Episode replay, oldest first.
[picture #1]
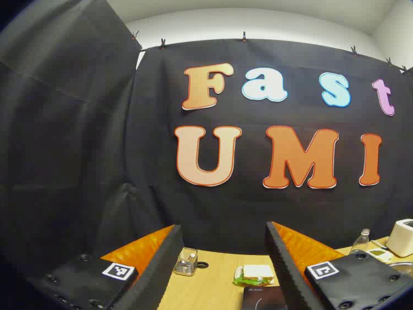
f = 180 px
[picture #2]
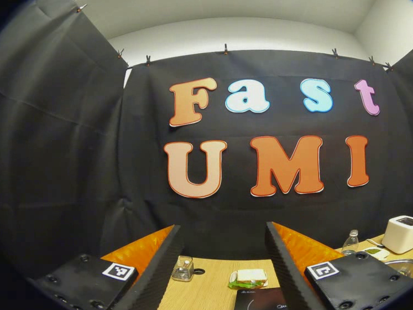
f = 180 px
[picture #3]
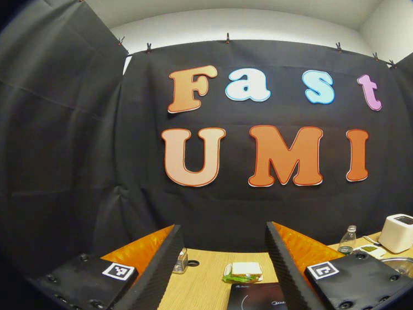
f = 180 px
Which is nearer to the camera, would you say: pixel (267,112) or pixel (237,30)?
Pixel (267,112) sits closer.
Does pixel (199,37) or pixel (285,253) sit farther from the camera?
The more distant is pixel (199,37).
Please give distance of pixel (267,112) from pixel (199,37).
It comes to 1078 mm.
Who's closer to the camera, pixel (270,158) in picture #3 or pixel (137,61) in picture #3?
Pixel (270,158) in picture #3 is closer.
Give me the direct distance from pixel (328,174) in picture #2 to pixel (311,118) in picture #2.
Best guess: 358 mm.
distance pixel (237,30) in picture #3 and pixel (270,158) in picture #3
I'd say 1343 mm.
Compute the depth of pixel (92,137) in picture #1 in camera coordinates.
Looks like 663 mm.
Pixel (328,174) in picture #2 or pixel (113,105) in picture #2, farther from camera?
The more distant is pixel (113,105) in picture #2.
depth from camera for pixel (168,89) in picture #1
1000 mm or so.
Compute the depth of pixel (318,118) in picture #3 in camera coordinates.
That's 784 mm.
